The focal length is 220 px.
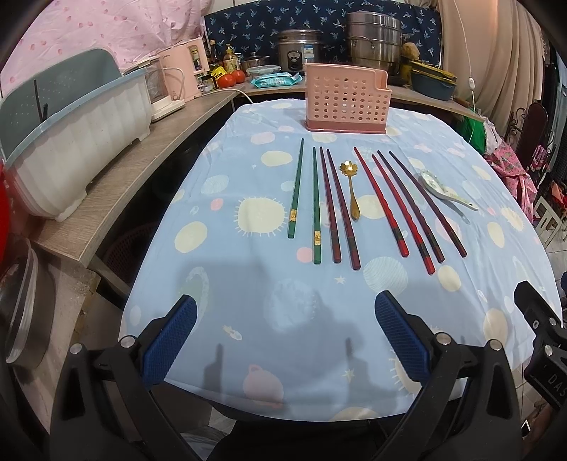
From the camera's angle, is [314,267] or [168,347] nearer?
[168,347]

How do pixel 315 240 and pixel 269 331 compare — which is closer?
pixel 269 331

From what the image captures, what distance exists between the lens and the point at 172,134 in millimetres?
403

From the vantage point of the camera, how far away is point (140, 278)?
22.5cm

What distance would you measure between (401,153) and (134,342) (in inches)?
17.70

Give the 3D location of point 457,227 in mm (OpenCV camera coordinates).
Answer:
(243, -3, 234)

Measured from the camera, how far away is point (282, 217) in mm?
267

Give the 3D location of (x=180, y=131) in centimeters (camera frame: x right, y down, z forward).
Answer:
(-22.9, -21.8, 40.7)

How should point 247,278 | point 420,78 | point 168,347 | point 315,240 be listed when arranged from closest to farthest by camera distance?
point 168,347 → point 247,278 → point 315,240 → point 420,78

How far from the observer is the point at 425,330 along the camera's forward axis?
69mm

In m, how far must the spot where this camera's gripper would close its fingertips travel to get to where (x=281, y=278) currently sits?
0.08

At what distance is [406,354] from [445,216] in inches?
10.39

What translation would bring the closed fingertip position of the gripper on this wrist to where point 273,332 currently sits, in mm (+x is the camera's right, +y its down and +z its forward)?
(-9, 55, 46)

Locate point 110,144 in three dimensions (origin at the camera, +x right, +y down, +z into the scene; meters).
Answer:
(-0.355, -0.175, 0.313)

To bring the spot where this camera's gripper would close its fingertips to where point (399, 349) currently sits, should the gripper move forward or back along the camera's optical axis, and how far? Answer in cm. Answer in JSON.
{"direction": "back", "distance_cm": 5.3}

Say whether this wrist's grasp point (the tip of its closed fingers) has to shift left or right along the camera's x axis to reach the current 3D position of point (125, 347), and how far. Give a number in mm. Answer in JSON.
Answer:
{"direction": "left", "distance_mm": 60}

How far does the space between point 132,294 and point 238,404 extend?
0.587 ft

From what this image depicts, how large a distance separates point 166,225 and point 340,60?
1368 mm

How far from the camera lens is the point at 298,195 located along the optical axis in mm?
290

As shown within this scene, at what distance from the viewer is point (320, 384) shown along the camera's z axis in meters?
0.14

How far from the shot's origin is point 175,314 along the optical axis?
87 millimetres

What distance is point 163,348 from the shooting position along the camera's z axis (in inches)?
2.78

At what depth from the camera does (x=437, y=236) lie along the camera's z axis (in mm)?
229

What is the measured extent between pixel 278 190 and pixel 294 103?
0.42 m

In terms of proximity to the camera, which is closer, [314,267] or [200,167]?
[314,267]

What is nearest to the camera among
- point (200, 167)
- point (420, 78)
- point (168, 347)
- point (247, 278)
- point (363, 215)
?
point (168, 347)

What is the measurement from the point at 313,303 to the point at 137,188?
31.5cm
